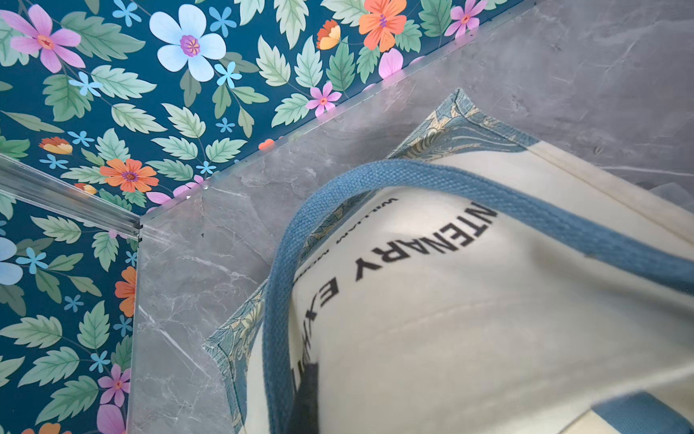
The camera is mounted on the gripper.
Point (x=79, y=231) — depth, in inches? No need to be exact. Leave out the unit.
18
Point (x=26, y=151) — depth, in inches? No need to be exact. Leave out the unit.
15
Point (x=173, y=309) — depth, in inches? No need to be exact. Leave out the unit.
17
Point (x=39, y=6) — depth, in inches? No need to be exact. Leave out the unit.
11
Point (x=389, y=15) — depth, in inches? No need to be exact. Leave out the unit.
16
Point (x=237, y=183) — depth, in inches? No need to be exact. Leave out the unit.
19
